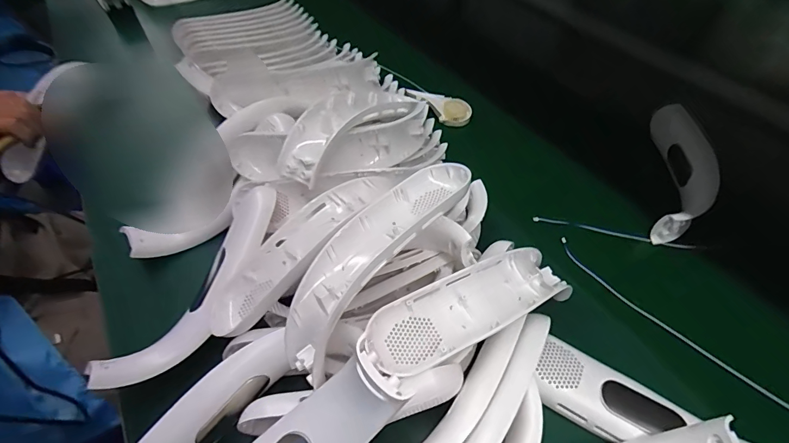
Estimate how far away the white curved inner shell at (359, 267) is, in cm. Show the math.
Opposite edges: (444, 163), (290, 366)
True size ~ 19.3 cm
Size in the image = sqrt((444 - 290)**2 + (366 - 163)**2) = 255 px
Focal length ~ 390 px
Distance from the camera = focal length * true size / size in the image = 390 * 19.3 / 255 = 29.5 cm
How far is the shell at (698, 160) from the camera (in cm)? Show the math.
Opposite edges: (671, 103), (670, 242)
True size ~ 15.6 cm
Size in the image = sqrt((671 - 670)**2 + (242 - 103)**2) = 139 px
Distance from the camera = focal length * true size / size in the image = 390 * 15.6 / 139 = 43.8 cm
